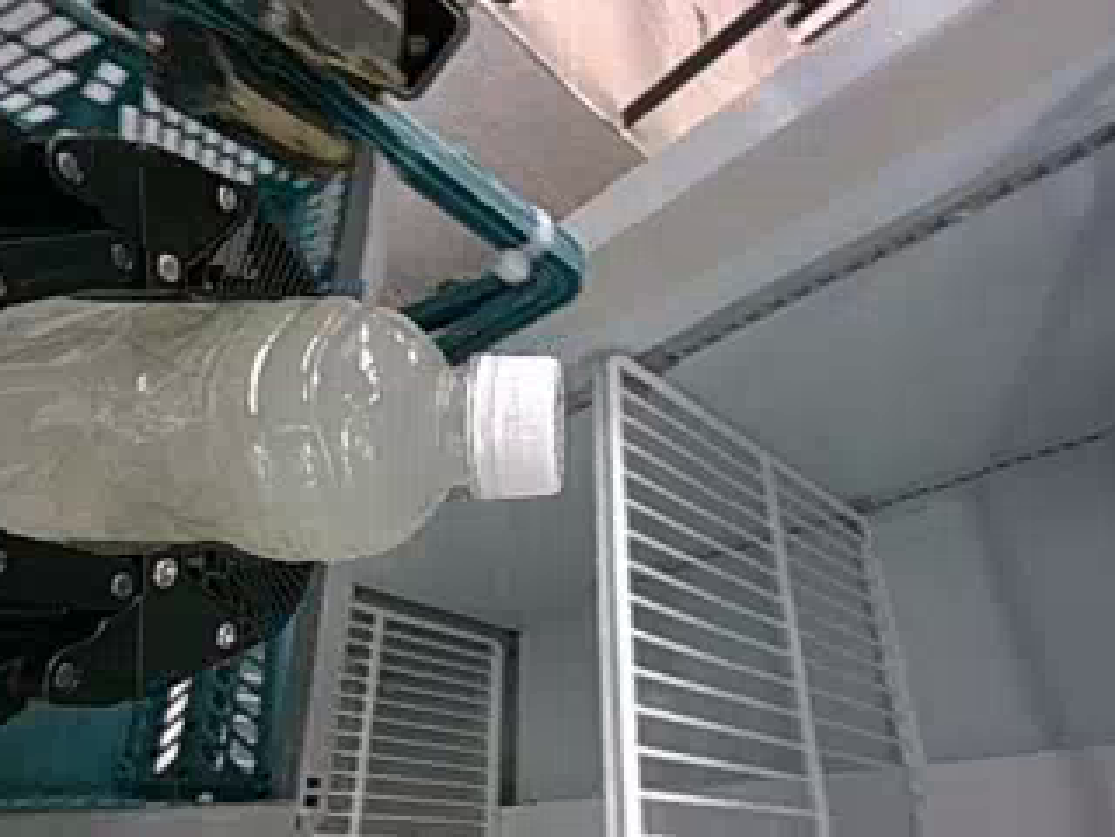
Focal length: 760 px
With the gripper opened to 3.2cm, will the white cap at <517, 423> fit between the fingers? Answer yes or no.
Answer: Yes.
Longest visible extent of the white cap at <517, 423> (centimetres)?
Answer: 2.9cm.
